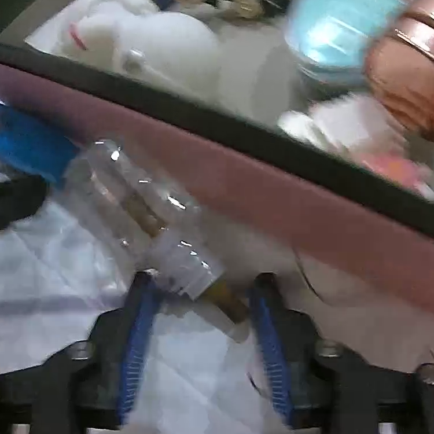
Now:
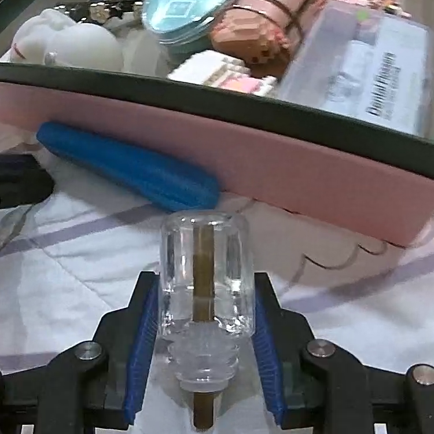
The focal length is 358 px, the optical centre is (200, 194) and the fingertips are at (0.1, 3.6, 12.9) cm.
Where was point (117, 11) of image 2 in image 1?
out of view
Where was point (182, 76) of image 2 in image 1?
[328, 131]
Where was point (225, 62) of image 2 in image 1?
[389, 125]
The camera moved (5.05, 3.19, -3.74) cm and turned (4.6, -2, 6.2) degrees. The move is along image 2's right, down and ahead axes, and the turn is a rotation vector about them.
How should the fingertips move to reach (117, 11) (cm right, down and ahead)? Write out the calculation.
In image 1: out of view, so can't triangulate
Estimated depth ≈ 21.3 cm
Right of the camera ≈ -5.6 cm
Down from the camera ≈ -12.3 cm
Offset = (right, down, depth) − fingertips = (-5.6, -12.3, 21.3) − (0.1, 3.6, 12.9) = (-5.7, -15.9, 8.4) cm
Would the fingertips close on that exact spot? no
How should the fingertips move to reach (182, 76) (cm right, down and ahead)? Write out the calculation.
In image 1: (328, 131)
Lens distortion: small
Without the rotation = (328, 131) rotated by (-4.6, 2, -6.2) degrees = (335, 146)
Shift in x = 335 − 182 = 153 px
Pixels from centre = 335 − 200 = 135 px
Depth = (focal length × move right − pixels from centre × move ahead) / shift = (358 × 5.05 − 135 × (-3.74)) / 153 = (1807.9 − (-504.9)) / 153 = 2312.8 / 153 = 15.1 cm
Right of the camera ≈ -0.8 cm
Down from the camera ≈ -5.2 cm
Offset = (right, down, depth) − fingertips = (-0.8, -5.2, 15.1) − (0.1, 3.6, 12.9) = (-0.9, -8.8, 2.2) cm
Would the fingertips close on that exact spot? no
